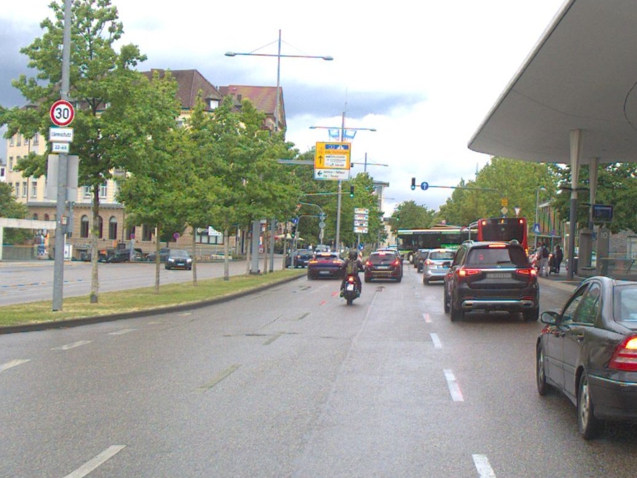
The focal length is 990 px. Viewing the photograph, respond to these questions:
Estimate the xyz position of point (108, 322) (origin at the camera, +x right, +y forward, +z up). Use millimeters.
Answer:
(-4744, 22566, -1792)

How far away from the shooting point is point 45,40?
25.6 metres

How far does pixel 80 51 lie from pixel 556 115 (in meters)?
25.2

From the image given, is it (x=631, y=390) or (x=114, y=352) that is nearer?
(x=631, y=390)

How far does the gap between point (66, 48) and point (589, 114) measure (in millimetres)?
24779

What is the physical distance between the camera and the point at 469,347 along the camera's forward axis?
16.9m

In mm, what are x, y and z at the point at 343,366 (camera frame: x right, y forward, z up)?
(364, 14319, -1762)

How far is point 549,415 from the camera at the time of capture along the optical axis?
32.7 ft

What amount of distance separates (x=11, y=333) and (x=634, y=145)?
138 ft

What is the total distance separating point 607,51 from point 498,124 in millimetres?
20612

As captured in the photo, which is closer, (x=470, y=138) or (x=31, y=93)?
(x=31, y=93)

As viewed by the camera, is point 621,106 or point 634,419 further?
point 621,106

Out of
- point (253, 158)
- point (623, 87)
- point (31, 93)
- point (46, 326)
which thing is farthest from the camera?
point (253, 158)

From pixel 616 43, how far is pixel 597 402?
916 inches

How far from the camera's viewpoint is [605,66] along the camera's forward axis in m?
32.9

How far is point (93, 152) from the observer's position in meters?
26.1

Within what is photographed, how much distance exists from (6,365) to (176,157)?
741 inches

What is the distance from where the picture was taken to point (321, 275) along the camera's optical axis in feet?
166

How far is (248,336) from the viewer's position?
18861 millimetres

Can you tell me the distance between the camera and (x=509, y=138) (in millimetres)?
55135

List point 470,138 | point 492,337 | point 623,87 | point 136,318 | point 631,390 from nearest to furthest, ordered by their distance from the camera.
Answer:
point 631,390 < point 492,337 < point 136,318 < point 623,87 < point 470,138

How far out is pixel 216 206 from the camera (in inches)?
1514

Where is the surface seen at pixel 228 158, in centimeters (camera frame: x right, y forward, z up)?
(-405, 4481, 345)
